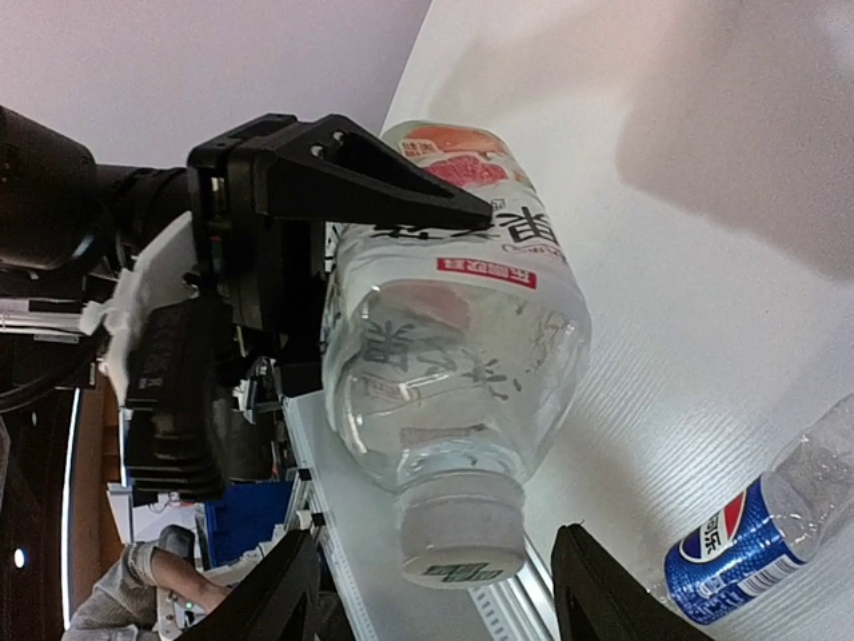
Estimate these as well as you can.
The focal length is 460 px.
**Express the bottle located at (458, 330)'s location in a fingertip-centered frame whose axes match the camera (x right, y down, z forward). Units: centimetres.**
(0.6, -5.0, 2.2)

